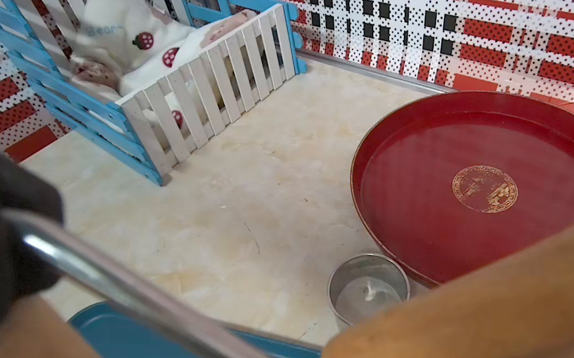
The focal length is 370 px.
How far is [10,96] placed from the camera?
0.61 meters

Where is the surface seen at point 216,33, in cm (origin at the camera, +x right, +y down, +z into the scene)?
(-9.0, -18.1, 55.1)

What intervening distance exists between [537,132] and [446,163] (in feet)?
0.43

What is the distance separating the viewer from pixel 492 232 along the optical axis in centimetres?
35.1

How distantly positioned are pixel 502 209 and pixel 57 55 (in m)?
0.66

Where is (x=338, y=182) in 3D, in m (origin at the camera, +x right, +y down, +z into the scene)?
(0.066, 0.006, 0.449)

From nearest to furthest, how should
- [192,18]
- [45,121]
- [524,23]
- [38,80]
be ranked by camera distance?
[524,23], [38,80], [45,121], [192,18]

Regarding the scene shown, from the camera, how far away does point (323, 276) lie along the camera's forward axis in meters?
0.36

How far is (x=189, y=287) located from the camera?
0.38m

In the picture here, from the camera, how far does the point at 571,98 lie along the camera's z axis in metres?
0.48

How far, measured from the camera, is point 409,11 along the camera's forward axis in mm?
580

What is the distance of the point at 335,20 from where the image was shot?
2.231 feet

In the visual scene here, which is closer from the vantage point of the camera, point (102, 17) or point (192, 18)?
point (102, 17)

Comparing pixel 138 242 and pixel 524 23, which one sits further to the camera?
pixel 524 23

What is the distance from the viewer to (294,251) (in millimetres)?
387

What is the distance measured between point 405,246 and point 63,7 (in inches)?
23.27

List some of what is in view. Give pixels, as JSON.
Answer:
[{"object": "small metal ring", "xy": [369, 289]}]

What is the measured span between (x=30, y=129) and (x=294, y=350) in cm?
55.6
